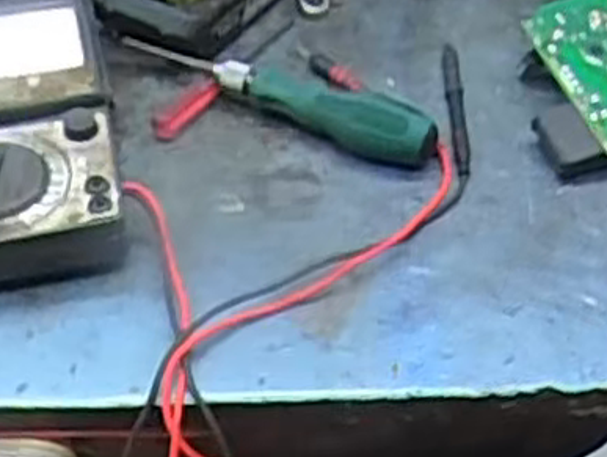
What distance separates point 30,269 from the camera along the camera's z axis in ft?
1.616

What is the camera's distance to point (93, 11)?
615 mm

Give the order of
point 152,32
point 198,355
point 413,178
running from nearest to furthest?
point 198,355 → point 413,178 → point 152,32

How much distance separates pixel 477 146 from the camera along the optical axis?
56.8cm

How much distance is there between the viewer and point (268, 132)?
0.572 metres

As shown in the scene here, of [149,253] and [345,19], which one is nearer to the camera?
[149,253]

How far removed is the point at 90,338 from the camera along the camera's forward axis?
483 mm

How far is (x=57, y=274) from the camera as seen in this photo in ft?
1.638

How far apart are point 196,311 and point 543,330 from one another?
0.157m

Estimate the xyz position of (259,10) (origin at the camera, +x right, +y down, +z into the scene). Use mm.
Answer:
(-26, -128, 653)

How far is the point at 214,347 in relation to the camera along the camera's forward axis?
1.551 feet

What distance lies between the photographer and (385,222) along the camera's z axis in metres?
0.535

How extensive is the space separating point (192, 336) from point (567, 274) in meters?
0.178

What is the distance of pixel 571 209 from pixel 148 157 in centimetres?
21.3

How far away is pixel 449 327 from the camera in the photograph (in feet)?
1.593

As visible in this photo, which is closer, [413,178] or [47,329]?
[47,329]

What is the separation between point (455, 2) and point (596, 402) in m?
0.297

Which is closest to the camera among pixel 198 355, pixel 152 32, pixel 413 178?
pixel 198 355

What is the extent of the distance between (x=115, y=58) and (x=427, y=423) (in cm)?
27.9

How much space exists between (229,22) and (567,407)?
29.9 cm

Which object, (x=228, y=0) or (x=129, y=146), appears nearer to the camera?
(x=129, y=146)

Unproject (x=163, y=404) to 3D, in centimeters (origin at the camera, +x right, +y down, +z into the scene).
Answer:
(-5.9, 7.4, 45.8)

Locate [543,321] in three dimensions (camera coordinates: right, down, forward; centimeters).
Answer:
(10.9, 4.2, 49.1)
